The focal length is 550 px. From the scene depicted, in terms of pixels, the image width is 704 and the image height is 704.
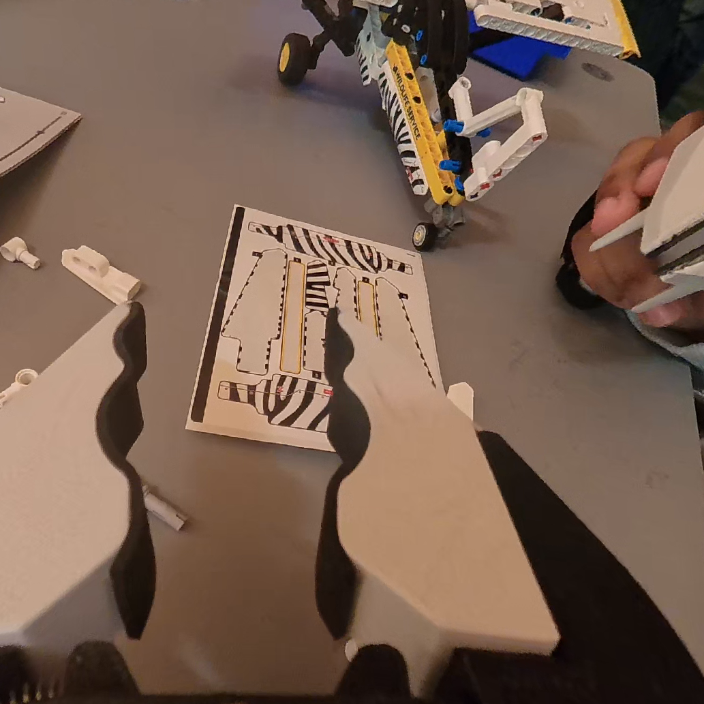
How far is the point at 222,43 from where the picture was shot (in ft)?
1.30

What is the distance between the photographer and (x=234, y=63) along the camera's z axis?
1.255ft

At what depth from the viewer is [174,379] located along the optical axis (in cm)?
20.3

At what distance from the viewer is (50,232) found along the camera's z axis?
224 millimetres

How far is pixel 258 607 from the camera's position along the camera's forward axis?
164 millimetres

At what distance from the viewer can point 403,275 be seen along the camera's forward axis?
29.6 cm

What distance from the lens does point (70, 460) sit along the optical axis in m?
0.08

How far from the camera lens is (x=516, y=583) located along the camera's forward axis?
73 millimetres

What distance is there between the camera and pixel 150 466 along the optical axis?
178 mm

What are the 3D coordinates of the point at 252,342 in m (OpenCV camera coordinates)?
(-0.045, -0.004, 0.228)
